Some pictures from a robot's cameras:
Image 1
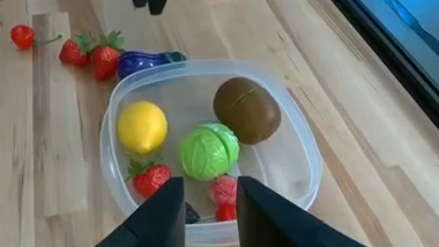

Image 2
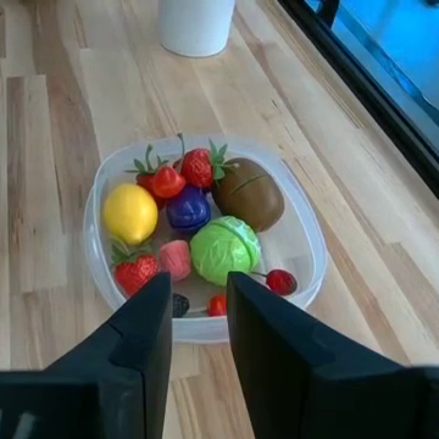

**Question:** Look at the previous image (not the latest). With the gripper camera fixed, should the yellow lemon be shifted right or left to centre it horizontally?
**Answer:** right

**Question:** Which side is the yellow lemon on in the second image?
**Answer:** left

